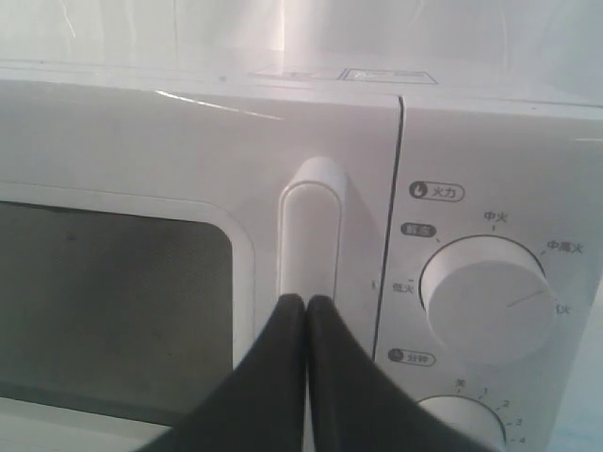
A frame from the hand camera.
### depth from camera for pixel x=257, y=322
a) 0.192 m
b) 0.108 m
a

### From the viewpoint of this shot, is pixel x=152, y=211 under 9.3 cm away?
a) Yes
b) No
b

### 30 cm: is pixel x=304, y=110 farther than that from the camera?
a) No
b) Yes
a

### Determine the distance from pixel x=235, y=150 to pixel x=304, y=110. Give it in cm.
2.9 cm

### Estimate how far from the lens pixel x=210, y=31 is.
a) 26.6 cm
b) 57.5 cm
b

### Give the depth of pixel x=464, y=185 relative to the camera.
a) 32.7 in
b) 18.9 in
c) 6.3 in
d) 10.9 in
c

